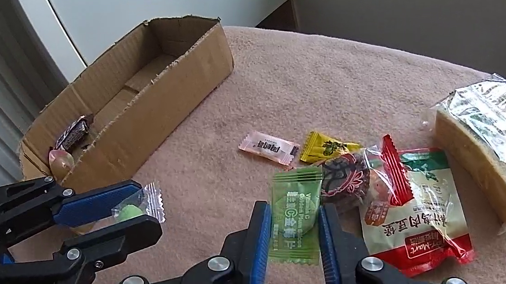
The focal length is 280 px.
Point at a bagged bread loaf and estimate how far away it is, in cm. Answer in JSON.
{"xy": [503, 152], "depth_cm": 15.2}
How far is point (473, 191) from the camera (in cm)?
17.4
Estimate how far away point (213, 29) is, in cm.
26.2
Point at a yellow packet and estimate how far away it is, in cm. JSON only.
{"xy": [328, 148], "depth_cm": 21.4}
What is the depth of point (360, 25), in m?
0.752
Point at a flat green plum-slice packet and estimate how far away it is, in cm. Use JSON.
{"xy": [295, 238], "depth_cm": 12.1}
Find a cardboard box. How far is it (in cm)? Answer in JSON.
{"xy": [180, 92], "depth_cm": 25.5}
